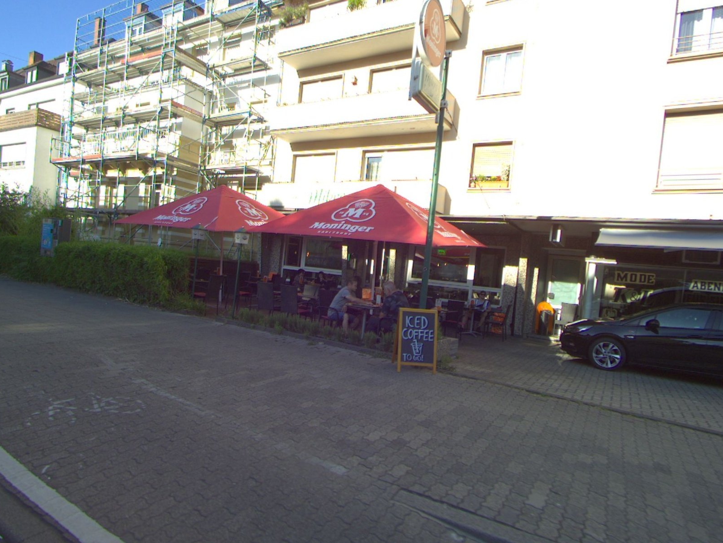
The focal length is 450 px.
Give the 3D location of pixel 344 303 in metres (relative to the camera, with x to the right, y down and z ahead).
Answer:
(-0.33, 0.59, 8.30)

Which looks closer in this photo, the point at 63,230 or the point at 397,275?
the point at 63,230

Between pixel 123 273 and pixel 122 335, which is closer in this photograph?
pixel 122 335

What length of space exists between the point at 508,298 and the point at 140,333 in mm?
9970

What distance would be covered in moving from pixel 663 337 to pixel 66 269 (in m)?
13.7

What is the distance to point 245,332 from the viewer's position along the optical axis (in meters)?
7.97

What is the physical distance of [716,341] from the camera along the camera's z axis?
8.00 m

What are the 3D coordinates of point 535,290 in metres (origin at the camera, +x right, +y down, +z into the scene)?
(4.95, 0.54, 12.89)

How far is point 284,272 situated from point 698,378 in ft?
43.9

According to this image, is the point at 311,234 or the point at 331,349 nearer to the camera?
the point at 331,349

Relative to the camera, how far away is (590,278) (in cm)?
1135

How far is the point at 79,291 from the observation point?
11.3m

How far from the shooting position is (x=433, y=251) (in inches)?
278

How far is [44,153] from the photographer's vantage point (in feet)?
84.1

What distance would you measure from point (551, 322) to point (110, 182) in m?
20.1

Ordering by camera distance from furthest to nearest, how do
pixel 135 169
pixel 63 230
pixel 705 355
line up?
pixel 135 169 > pixel 63 230 > pixel 705 355

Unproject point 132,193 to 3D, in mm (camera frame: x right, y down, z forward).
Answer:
(-10749, -3495, 20689)

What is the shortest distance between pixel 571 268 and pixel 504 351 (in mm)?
4745

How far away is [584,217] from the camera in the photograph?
10879 millimetres

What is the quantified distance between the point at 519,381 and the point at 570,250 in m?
7.12

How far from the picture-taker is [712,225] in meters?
8.83

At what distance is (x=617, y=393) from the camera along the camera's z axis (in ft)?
21.8

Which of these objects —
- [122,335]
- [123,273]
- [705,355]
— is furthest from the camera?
[123,273]
